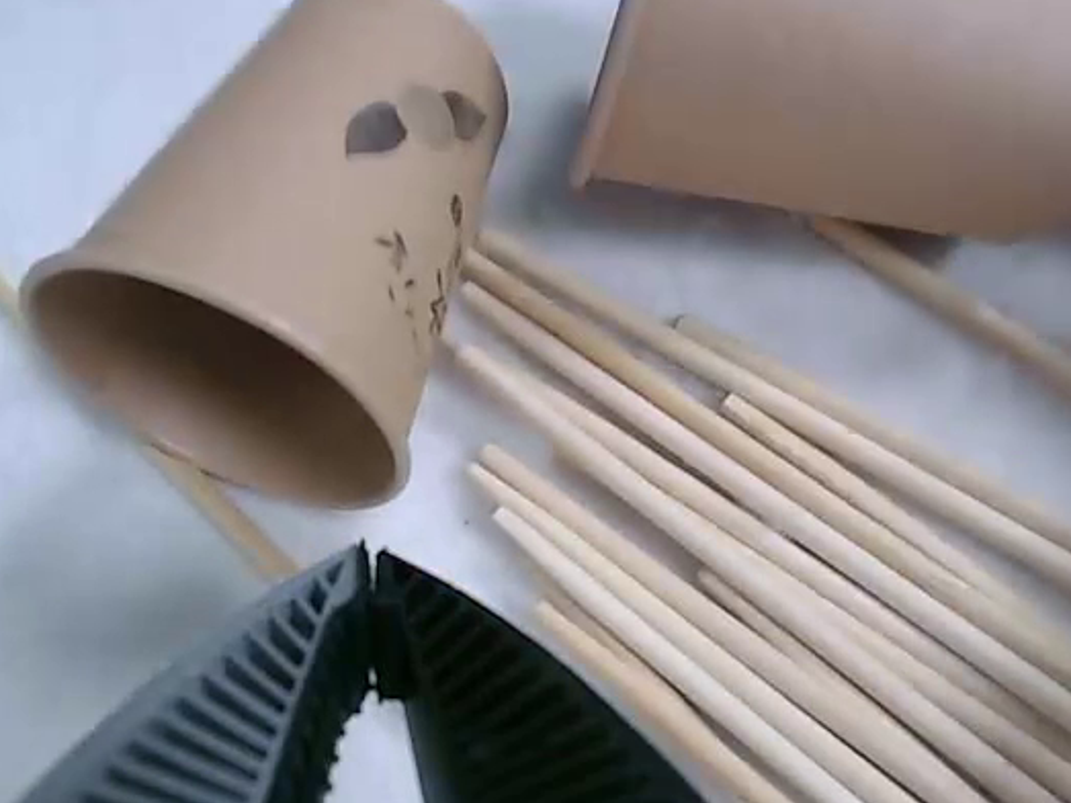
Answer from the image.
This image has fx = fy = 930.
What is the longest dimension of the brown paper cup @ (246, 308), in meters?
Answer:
0.092 m
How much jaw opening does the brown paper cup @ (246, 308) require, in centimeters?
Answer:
5.5 cm
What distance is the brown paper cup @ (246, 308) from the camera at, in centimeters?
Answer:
12.4 cm
